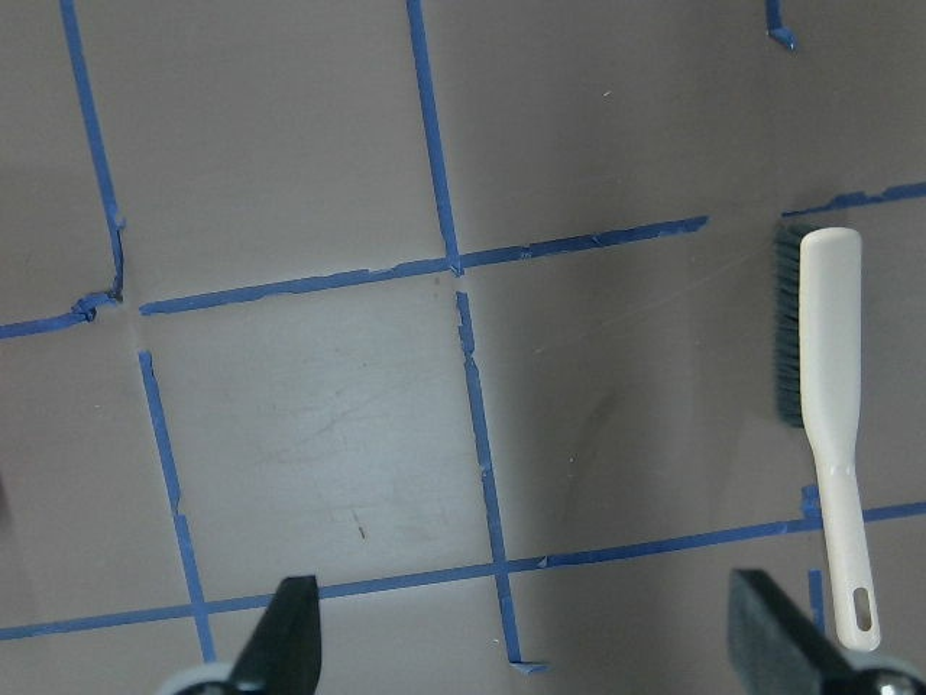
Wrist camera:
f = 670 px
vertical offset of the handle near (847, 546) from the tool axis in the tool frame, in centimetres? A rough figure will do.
It's 10 centimeters down.
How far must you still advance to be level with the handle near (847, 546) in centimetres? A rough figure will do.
28 centimeters more.
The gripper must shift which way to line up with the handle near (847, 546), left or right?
Going by the photo, right.
